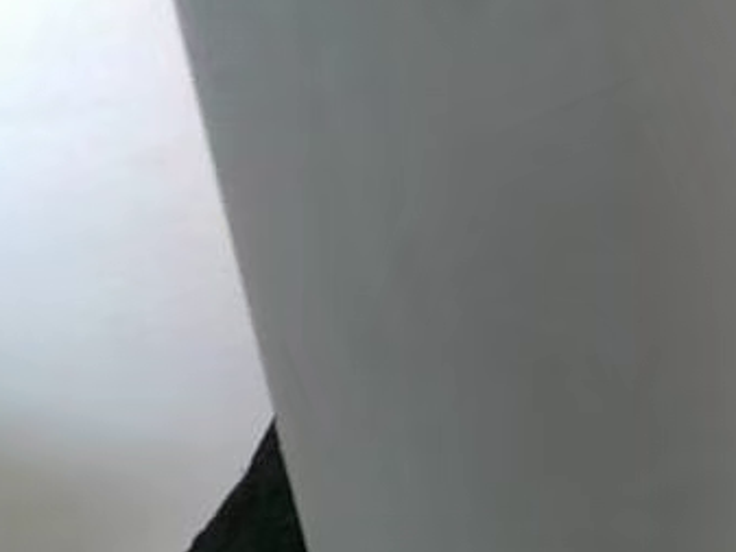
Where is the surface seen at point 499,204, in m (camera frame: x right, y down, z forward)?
(0.007, -0.004, 0.047)

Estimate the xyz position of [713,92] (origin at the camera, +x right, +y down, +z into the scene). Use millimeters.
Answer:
(17, -9, 43)

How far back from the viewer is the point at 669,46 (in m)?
0.042

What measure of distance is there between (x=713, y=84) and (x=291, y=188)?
0.079ft

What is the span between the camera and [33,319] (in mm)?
830

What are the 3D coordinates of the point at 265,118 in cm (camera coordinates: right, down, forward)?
(-0.6, -0.9, 5.2)

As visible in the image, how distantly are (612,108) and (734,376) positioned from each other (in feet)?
0.055

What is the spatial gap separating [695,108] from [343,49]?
0.018 meters

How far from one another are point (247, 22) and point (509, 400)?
0.083 ft

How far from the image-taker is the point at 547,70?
0.143 feet

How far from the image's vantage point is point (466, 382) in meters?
0.050

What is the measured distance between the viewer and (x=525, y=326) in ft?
0.159

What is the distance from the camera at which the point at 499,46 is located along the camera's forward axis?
0.143 ft

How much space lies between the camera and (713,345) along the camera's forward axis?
0.154 ft

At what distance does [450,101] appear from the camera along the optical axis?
0.045 m

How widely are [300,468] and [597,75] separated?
0.102ft

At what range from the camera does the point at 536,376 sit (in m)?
0.049
